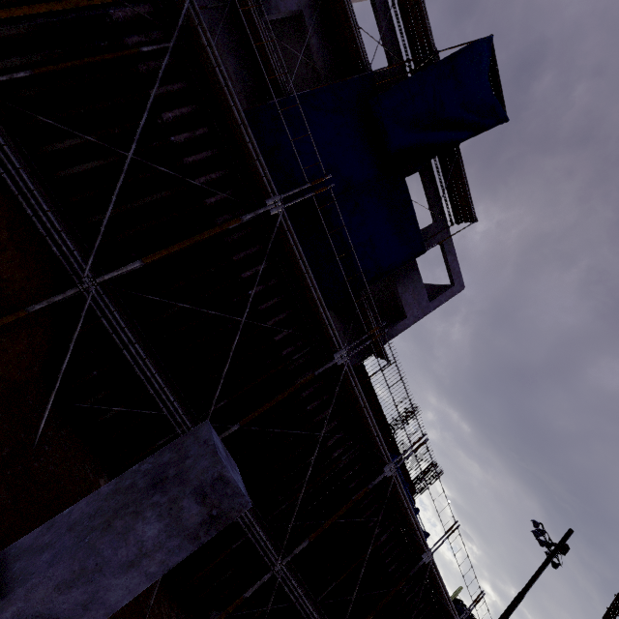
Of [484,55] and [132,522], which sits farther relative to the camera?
[484,55]

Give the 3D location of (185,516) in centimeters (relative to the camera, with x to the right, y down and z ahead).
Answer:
(-95, 159, 237)

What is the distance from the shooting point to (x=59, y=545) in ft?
7.16

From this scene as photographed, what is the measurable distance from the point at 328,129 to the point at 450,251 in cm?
1029

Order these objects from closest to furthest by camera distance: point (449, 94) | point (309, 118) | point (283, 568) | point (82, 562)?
point (82, 562), point (283, 568), point (309, 118), point (449, 94)

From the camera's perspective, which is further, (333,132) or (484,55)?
(484,55)

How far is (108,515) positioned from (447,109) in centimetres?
1785

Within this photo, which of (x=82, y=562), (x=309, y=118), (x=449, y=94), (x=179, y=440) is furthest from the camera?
(x=449, y=94)

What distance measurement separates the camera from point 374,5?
14.4 metres

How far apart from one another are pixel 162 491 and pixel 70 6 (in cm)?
727

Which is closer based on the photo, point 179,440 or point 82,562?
point 82,562

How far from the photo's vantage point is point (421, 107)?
13.6 m

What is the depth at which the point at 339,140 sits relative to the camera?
40.9 ft

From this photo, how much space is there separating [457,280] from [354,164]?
10118mm

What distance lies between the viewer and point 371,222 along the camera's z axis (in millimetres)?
13539

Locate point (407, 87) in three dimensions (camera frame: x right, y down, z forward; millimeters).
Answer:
(4163, -9413, 13125)

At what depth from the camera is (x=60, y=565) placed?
6.72 ft

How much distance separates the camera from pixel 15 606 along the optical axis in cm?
197

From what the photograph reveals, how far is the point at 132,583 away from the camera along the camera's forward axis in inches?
88.8

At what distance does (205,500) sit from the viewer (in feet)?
7.93

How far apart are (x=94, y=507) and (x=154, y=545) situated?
23.1 inches

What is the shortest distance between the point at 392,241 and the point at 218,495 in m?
13.3

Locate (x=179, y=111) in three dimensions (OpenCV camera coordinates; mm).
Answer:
(-3006, -4571, 7152)
